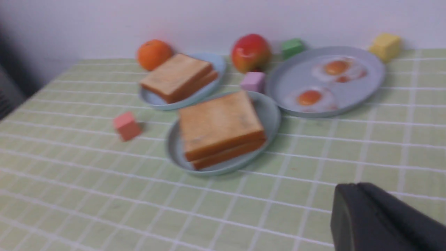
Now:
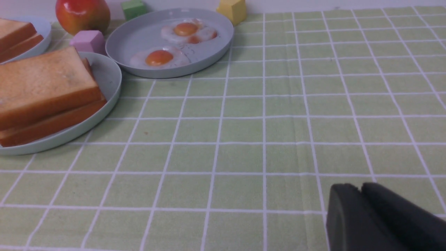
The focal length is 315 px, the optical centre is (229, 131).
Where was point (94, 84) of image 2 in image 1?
[260, 128]
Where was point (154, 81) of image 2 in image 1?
[303, 120]
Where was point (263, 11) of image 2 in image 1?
[417, 47]
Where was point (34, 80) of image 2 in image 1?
[217, 120]
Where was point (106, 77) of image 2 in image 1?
[265, 114]
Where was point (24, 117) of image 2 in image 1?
[212, 149]
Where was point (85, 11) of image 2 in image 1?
[253, 54]
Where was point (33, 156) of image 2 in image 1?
[213, 178]
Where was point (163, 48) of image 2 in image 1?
[314, 88]
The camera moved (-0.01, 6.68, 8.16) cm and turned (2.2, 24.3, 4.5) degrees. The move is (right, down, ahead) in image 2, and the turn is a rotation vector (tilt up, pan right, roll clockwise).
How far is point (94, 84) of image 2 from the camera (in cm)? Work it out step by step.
Match in image 1: (260, 128)
Lens distortion: small
Without the rotation = (260, 128) rotated by (-2.2, -24.3, -4.5) degrees = (123, 143)
Parallax in y = 143 - 84 = 59 px
Pixels from centre = 143 - 131 = 12 px
Depth = (focal length * move down - pixels from centre * move ahead) / parallax = (315 * 6.68 - 12 * 8.16) / 59 = (2104.2 - 97.92) / 59 = 2006.28 / 59 = 34.0 cm
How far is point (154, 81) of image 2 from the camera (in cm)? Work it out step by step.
Match in image 1: (303, 120)
Lens distortion: small
Without the rotation = (303, 120) rotated by (-2.2, -24.3, -4.5) degrees = (167, 132)
Parallax in y = 132 - 81 = 51 px
Pixels from centre = 132 - 131 = 1 px
Depth = (focal length * move down - pixels from centre * move ahead) / parallax = (315 * 6.68 - 1 * 8.16) / 51 = (2104.2 - 8.16) / 51 = 2096.04 / 51 = 41.1 cm
